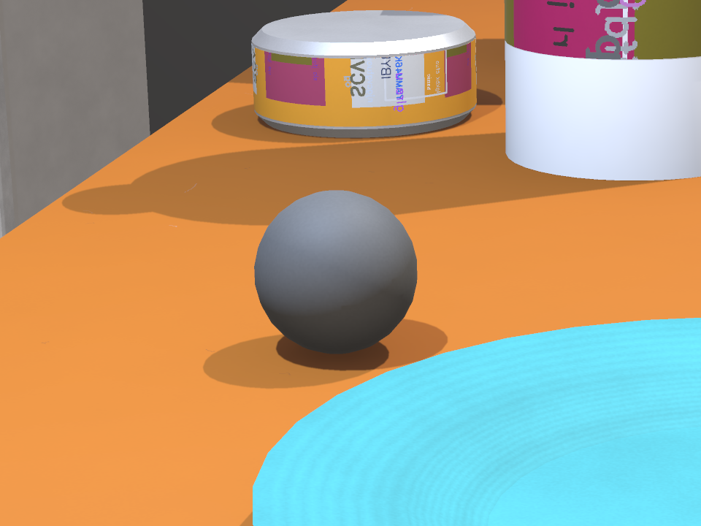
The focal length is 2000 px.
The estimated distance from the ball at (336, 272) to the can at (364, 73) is 0.262 m.
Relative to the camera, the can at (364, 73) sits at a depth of 0.721 m.
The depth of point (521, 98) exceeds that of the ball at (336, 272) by 0.206 m.
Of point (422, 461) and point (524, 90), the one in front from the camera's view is point (422, 461).
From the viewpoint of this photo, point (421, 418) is 0.412 m away.
